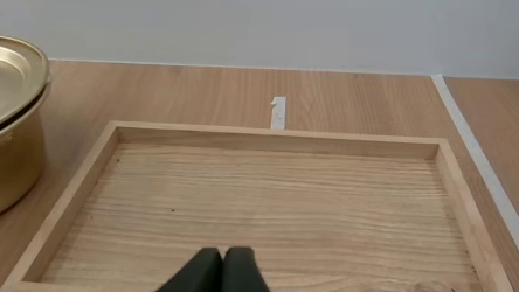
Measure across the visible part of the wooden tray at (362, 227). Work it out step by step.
True span ≈ 25.8 cm
Edge pixels: (44, 221), (493, 248)
Span in pixels = √((493 - 44)² + (248 - 221)²) = 450 px
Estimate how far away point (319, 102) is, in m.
0.429
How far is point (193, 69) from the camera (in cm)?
47.7
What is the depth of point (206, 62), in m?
0.482
